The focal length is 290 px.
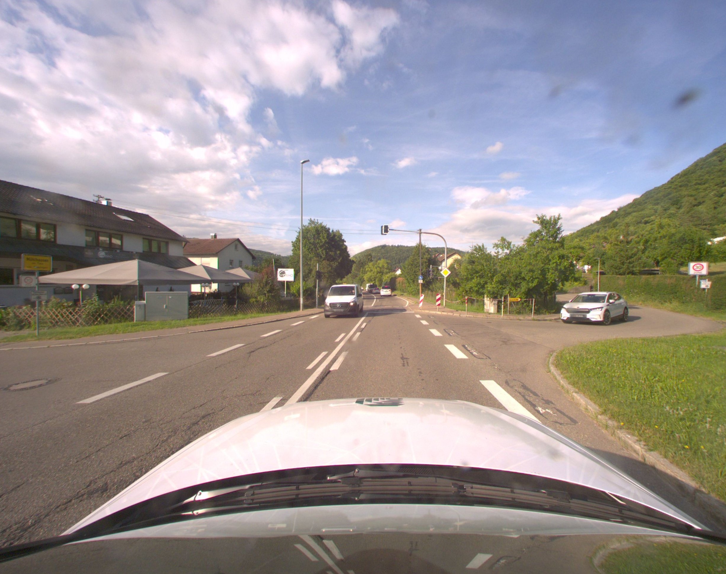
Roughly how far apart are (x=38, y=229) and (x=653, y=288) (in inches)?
1940

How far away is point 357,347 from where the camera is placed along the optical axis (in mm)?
7725

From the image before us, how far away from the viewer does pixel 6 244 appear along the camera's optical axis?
66.0 ft

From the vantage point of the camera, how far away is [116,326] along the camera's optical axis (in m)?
14.1

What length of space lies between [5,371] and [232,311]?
50.5ft

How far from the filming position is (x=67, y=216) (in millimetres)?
24191

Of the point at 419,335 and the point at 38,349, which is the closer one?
the point at 419,335

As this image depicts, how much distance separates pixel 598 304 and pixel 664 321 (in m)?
4.61

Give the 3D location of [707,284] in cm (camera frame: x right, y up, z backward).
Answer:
(2249, 17, -1779)

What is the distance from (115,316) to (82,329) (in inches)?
78.2

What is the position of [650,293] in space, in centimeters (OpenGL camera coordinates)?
(2588, -56, -2473)

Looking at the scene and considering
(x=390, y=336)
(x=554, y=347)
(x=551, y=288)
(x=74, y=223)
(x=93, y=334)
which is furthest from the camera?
(x=74, y=223)

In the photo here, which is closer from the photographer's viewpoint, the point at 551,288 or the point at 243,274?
the point at 551,288

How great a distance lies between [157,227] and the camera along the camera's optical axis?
32.6m

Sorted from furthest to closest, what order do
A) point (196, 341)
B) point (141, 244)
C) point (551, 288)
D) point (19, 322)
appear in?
point (141, 244), point (551, 288), point (19, 322), point (196, 341)

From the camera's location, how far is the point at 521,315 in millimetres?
17390

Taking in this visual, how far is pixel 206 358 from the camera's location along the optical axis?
285 inches

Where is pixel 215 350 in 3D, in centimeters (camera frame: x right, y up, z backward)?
(-400, -171, -806)

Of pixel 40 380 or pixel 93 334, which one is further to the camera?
pixel 93 334

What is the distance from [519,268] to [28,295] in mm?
33943

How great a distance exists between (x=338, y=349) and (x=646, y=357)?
677 centimetres

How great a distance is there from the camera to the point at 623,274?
34192 mm

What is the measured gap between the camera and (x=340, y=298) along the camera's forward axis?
16349mm
